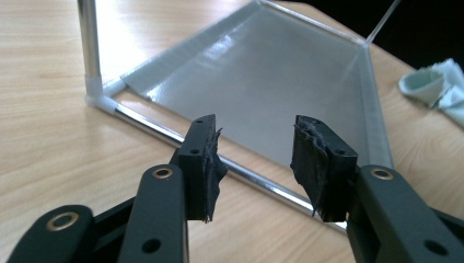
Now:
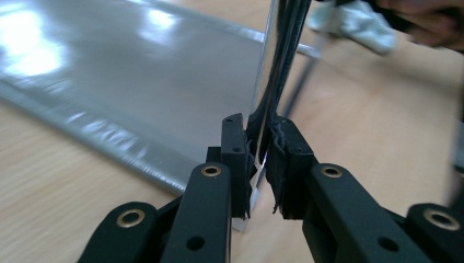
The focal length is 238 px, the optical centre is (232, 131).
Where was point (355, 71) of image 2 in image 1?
[451, 150]
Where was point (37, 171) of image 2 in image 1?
hidden
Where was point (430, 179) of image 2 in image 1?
out of view
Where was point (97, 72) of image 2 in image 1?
[219, 90]
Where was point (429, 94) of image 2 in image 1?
out of view
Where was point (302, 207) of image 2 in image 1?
on the gripper
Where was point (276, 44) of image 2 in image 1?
moved
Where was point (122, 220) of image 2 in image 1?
on the gripper
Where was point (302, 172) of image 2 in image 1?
on the gripper
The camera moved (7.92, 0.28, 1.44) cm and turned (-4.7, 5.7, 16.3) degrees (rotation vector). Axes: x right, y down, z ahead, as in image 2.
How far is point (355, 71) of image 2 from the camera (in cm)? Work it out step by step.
In image 1: (451, 150)
Lens distortion: small
With the camera's turn undone = (451, 150) rotated by (4.7, -5.7, -16.3) degrees = (407, 75)
Parallax in x = 407 - 355 = 52 px
Pixels from centre = 407 - 232 = 175 px
Depth = (focal length * move right - pixels from centre * move ahead) / parallax = (238 * 7.92 - 175 * 1.44) / 52 = (1884.96 - 252) / 52 = 1632.96 / 52 = 31.4 cm
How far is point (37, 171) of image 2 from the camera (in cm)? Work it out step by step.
In image 1: hidden, so can't triangulate
Depth ≈ 15.3 cm
